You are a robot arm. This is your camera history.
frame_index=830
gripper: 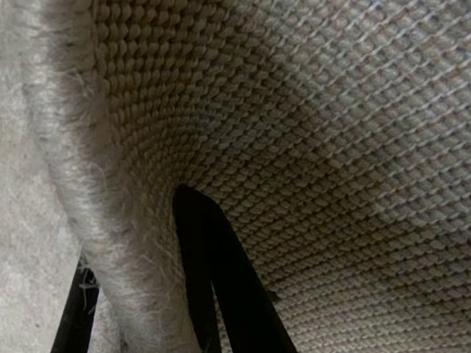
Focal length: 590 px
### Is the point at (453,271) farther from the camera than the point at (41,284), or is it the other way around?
point at (41,284)

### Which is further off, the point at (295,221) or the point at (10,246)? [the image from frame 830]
point at (10,246)

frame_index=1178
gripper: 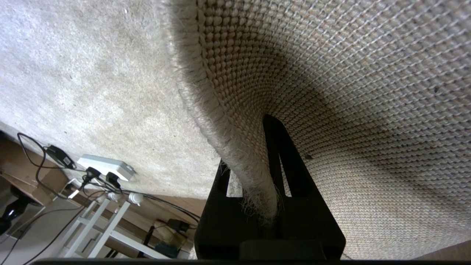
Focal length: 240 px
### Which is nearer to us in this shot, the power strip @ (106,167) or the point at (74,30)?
point at (74,30)

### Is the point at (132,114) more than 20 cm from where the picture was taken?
Yes

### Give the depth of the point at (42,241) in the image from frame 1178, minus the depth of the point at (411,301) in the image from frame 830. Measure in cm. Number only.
119.5

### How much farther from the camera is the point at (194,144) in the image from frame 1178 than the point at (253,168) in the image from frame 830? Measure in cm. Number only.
20.5

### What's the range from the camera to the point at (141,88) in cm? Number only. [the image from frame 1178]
31.6

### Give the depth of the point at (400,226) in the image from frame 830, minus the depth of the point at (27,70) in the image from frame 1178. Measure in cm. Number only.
-21.1

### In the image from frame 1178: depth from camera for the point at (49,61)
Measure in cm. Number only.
34.9

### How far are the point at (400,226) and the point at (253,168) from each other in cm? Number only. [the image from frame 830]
4.6

